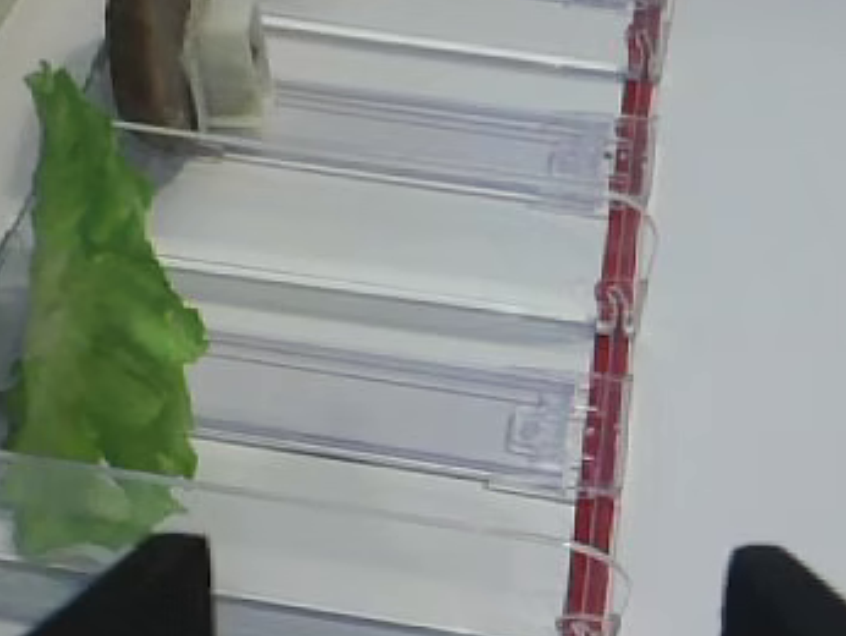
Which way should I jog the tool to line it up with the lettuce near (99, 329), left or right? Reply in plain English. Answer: Confirmed: left.
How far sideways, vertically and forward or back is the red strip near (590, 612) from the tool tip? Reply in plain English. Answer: That's 2.9 cm to the right, 10.5 cm down and 15.5 cm forward.
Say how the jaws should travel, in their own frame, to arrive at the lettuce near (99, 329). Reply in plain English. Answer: The hand-frame displacement from the fingertips to the lettuce near (99, 329) is 8.4 cm to the left, 2.4 cm down and 14.6 cm forward.
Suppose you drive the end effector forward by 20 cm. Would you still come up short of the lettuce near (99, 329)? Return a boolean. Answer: false
